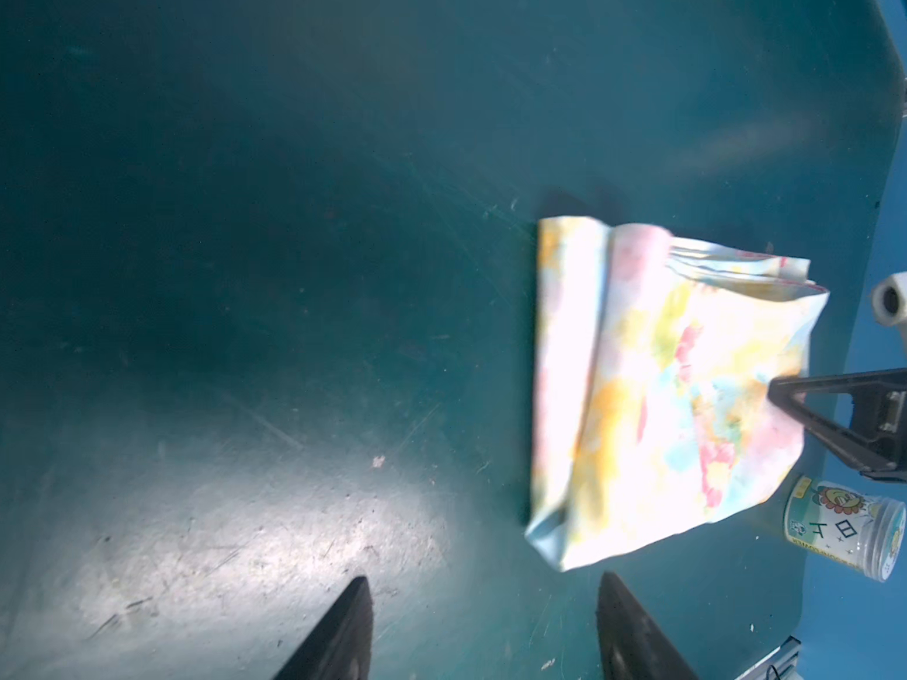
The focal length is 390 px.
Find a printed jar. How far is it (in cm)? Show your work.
Pixel: (843, 529)
Endpoints: (831, 559), (855, 492)
Apparent span = sqrt((855 - 831)^2 + (559 - 492)^2) = 71 px
Physical span ≈ 7.4 cm
Depth = focal length * physical span / apparent span = 390 * 7.4 / 71 = 40.6 cm
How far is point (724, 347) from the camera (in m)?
0.26
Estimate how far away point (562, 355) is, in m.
0.20
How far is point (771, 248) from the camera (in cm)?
34.4
